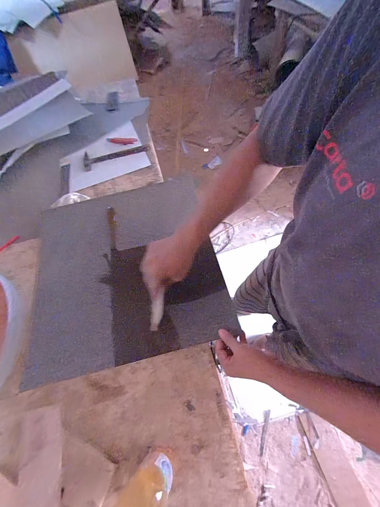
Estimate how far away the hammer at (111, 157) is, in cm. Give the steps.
Edge pixels: (82, 158), (146, 151)
Actual span across the view: about 27.1 cm
Apparent span = sqrt((146 - 82)^2 + (158 - 151)^2) = 64 px
Focal length: about 210 px
Distance = focal length * actual span / apparent span = 210 * 27.1 / 64 = 88.9 cm
